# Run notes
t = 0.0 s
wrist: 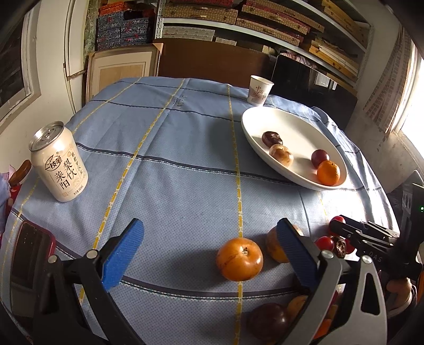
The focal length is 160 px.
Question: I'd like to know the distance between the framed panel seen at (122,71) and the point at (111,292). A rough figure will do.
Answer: Approx. 53 inches

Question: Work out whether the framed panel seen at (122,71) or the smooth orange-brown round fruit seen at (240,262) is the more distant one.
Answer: The framed panel

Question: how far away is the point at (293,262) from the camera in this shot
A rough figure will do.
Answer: Approx. 3 inches

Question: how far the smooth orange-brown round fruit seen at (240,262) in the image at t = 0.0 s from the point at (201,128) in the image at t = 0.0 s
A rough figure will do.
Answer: Approx. 10 inches

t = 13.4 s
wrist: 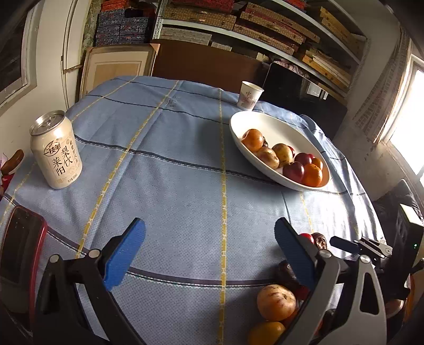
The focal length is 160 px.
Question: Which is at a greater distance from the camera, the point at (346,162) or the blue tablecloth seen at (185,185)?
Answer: The point at (346,162)

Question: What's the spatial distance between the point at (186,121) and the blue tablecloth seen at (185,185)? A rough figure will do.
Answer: Approx. 7 inches

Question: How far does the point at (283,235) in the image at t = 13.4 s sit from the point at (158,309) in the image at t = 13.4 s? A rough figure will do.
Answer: Approx. 5 inches

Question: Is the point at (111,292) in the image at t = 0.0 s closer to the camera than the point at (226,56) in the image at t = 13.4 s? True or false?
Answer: True

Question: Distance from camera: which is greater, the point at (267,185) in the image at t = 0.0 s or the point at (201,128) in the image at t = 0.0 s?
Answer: The point at (201,128) in the image at t = 0.0 s

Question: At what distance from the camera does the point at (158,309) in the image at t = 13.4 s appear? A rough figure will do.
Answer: Approx. 4 inches

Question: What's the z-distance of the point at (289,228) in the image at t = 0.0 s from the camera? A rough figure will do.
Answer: Approx. 4 inches

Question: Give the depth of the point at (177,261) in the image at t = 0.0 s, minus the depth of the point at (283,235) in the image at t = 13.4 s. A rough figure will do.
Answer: 2 inches

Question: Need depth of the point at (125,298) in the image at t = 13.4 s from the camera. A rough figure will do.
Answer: Approx. 4 inches

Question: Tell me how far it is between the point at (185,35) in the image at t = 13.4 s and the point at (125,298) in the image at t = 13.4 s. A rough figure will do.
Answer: Approx. 56 inches

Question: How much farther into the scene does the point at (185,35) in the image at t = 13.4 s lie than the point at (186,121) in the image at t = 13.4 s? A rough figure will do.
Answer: Approx. 22 inches

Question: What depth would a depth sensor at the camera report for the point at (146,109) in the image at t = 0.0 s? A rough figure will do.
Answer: Approx. 13 inches

